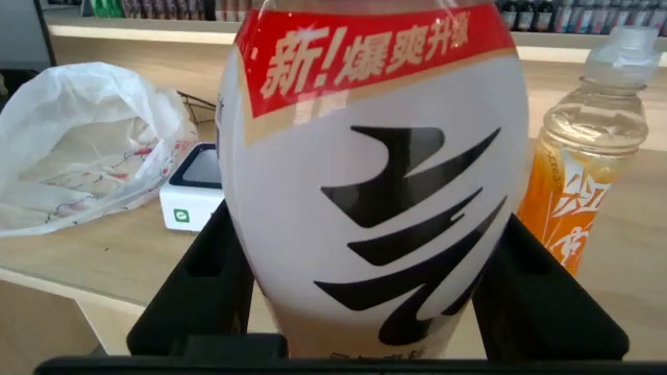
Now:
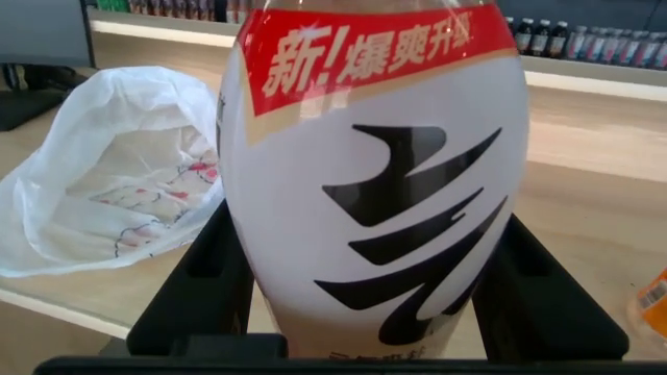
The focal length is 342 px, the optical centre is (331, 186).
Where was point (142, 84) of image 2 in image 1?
[86, 80]
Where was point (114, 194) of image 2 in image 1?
[62, 177]
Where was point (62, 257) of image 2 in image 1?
out of view
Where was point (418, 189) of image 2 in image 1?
on the gripper
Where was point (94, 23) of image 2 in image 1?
[53, 28]
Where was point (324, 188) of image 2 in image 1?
moved
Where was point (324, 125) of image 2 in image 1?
moved
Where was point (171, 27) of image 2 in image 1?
[120, 27]
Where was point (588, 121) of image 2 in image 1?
hidden
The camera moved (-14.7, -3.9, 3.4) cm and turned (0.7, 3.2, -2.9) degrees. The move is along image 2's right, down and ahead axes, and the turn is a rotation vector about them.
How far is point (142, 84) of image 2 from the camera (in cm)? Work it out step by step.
In image 1: (86, 80)
Lens distortion: small
Corrected for the turn = (86, 80) rotated by (-0.7, -3.2, 2.9) degrees = (63, 67)
Disparity in x = 63 - 142 = -79 px
Pixels from centre = 63 - 331 = -268 px
Depth = (focal length * move right - pixels from centre * move ahead) / disparity = (342 * (-14.7) - (-268) * 3.4) / (-79) = (-5027.4 - (-911.2)) / (-79) = -4116.2 / (-79) = 52.1 cm
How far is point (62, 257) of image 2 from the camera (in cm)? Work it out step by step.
In image 1: out of view, so can't triangulate
Depth by eye: about 34.8 cm
